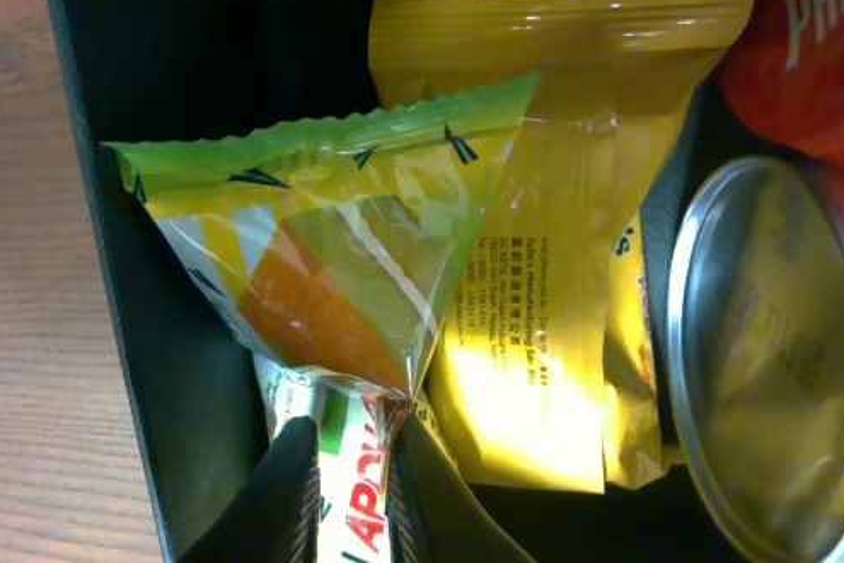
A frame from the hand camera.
Question: How far ahead, along the approach direction, is the yellow packet @ (553, 241) from the gripper fingers?
Answer: 23 millimeters

Question: Relative to the claw's center line in the wrist camera, how far up or down is the yellow packet @ (553, 241)?
1. up by 30 millimeters 2. down by 30 millimeters
Answer: 1

Question: does the gripper need to shift right to line up with the yellow packet @ (553, 241)
1. Yes 2. No
Answer: 1

Question: How far is the green-and-orange packet @ (335, 241) displaced sideways from the gripper fingers?
Answer: left by 1 millimeter

Question: Up-down offset from the TCP line to the green-and-orange packet @ (335, 241), per the wrist camera?
1. down by 42 millimeters 2. up by 42 millimeters
Answer: 2

